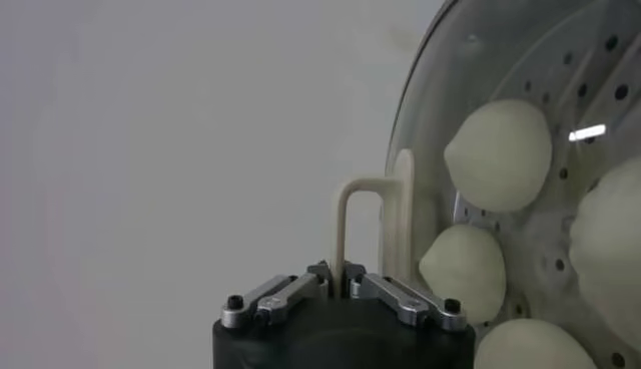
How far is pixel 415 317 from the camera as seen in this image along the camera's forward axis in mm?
151

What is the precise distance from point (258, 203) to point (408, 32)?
14.69 inches

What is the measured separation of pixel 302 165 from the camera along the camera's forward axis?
20.29 inches

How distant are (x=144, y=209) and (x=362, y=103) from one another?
1.242 feet

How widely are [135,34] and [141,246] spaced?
34.4cm

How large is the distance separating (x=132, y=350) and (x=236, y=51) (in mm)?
485

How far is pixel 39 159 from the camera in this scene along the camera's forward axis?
0.51 meters

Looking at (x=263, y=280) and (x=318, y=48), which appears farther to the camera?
(x=318, y=48)

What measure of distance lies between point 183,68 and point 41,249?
1.160 ft

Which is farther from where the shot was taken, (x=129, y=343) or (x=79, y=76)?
(x=79, y=76)

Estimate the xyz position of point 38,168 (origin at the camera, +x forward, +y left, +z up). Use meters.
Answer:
(0.511, 0.445, 0.027)

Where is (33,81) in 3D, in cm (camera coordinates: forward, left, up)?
(52.3, 46.3, 16.7)

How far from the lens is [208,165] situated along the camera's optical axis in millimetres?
516

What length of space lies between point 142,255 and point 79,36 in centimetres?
37.3

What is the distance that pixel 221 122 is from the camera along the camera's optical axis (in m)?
0.52

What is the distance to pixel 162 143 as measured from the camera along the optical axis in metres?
0.52

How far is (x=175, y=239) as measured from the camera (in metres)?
0.50

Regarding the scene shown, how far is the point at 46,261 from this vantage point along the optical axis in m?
0.50

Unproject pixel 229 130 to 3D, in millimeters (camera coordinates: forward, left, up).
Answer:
(522, 147, 87)

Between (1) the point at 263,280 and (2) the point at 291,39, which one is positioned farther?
(2) the point at 291,39

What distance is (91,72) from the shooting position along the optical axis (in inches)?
20.78
